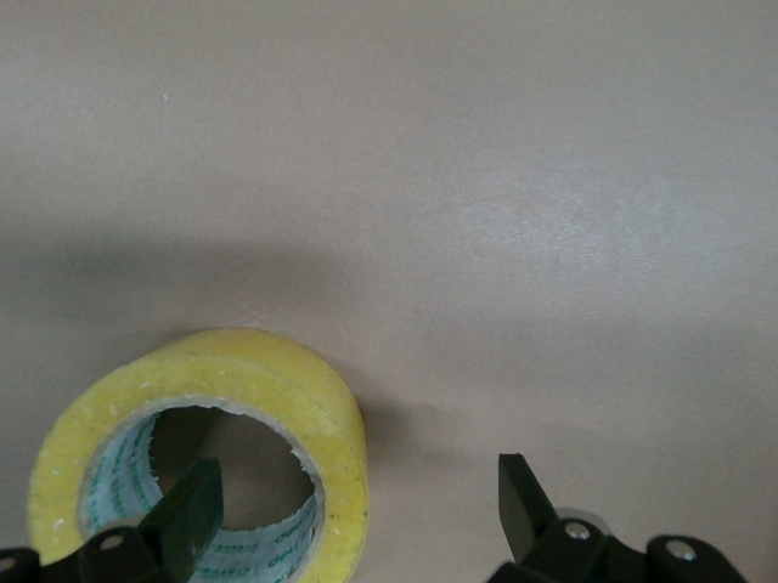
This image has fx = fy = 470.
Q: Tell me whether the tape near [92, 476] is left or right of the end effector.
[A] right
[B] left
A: [B]
